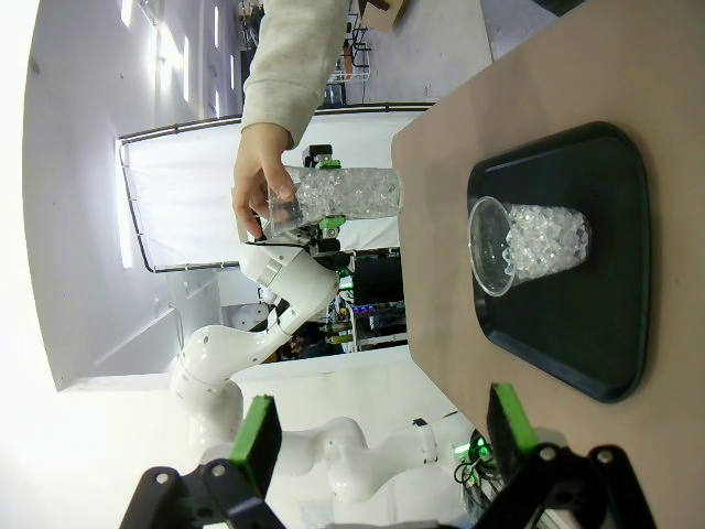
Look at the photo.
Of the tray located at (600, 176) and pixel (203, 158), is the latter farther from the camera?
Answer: yes
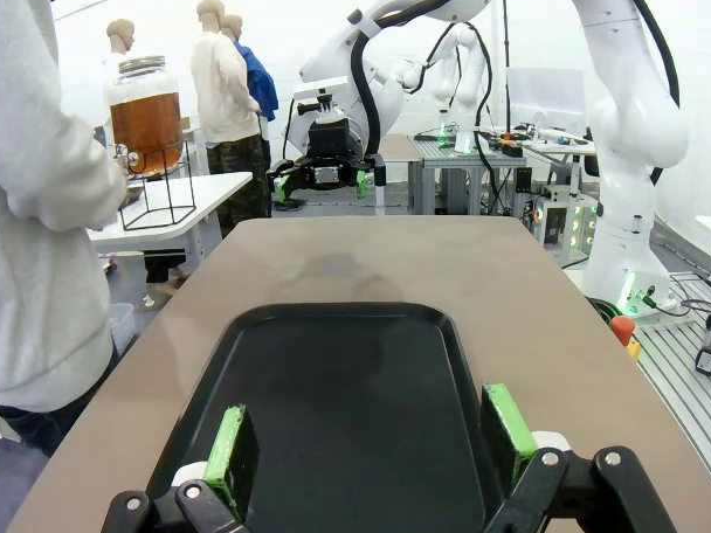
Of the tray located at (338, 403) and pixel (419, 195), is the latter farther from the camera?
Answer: yes
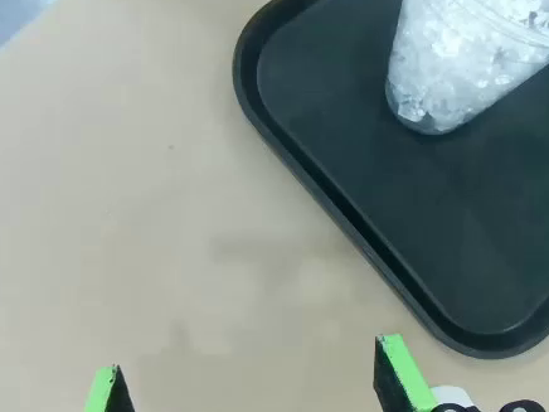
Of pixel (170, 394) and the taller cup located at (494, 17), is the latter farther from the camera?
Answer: no
